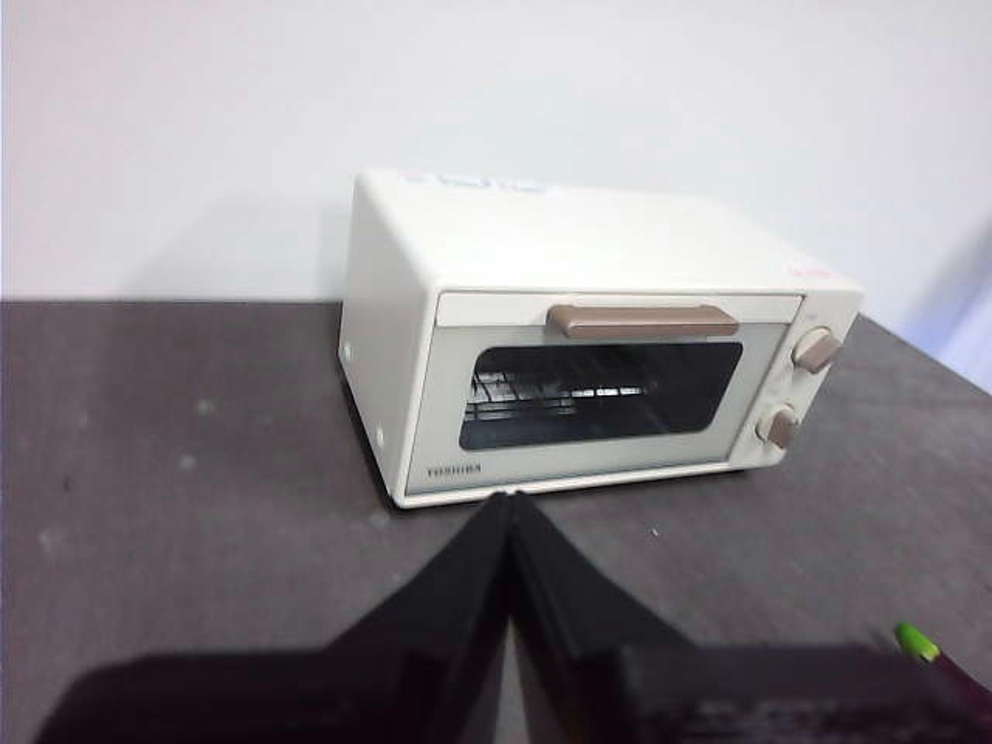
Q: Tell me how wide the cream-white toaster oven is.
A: 10.4 in
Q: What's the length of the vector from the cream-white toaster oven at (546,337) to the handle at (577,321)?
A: 1.5 in
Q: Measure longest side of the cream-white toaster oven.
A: 15.7 in
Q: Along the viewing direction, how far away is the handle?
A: 16.8 in
